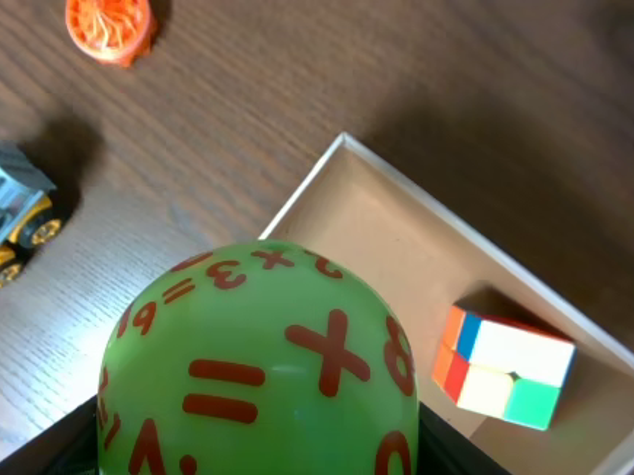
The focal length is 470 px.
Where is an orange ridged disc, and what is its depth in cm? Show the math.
Pixel: (111, 24)
Edges: (69, 33), (153, 33)
Span in pixels = 153 - 69 = 84 px
Real span ~ 5.2 cm
Depth = focal length * real span / span in pixels = 470 * 5.2 / 84 = 29.1 cm
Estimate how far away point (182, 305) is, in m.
0.078
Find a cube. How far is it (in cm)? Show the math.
Pixel: (503, 359)
Edges: (487, 414), (514, 322)
Span in pixels = sqrt((514 - 487)**2 + (414 - 322)**2) = 96 px
Real span ~ 5.2 cm
Depth = focal length * real span / span in pixels = 470 * 5.2 / 96 = 25.5 cm
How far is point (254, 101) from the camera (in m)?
0.303
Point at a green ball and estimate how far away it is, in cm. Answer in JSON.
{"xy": [257, 394], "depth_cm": 6.7}
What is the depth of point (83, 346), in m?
0.329
